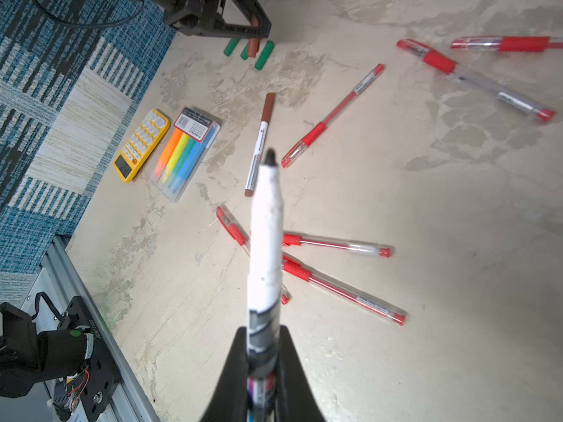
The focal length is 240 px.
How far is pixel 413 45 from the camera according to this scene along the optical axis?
267 mm

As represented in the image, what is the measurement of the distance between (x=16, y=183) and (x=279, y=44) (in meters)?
0.595

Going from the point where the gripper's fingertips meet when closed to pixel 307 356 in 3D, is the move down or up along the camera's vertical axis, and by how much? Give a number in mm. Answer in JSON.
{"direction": "down", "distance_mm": 81}

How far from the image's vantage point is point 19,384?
0.887 feet

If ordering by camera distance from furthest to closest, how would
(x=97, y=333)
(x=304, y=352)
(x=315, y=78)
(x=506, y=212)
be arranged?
1. (x=97, y=333)
2. (x=315, y=78)
3. (x=304, y=352)
4. (x=506, y=212)

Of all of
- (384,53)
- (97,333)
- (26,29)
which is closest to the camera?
(384,53)

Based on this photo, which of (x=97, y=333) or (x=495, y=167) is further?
(x=97, y=333)

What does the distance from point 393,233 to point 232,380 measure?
0.204 m

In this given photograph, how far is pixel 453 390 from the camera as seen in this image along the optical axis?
187mm

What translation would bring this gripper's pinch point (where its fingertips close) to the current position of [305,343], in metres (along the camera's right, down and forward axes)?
(0.031, 0.071, 0.141)

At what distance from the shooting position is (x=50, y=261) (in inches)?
19.97

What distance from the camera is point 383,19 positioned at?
0.991 ft

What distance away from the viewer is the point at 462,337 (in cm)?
19.3

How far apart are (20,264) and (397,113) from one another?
799mm

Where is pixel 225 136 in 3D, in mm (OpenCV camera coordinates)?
(-90, -110, 368)

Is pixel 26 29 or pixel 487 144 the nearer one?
pixel 487 144

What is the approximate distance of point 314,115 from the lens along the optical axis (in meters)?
0.306

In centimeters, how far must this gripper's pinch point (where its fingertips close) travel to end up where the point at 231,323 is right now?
20.1

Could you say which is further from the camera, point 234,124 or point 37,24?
point 37,24

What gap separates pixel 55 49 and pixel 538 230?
0.754 metres

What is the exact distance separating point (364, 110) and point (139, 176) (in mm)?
407

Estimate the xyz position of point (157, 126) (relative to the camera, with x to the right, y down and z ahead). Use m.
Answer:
(-0.245, -0.155, 0.445)

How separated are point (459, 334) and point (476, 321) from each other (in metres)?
0.015

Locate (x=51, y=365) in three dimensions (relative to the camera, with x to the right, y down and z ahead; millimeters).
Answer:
(-321, 202, 305)

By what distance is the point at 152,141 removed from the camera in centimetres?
43.4

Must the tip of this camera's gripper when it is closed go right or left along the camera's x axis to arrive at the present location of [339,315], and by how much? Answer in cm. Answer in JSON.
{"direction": "right", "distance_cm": 6.1}

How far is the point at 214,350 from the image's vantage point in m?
0.274
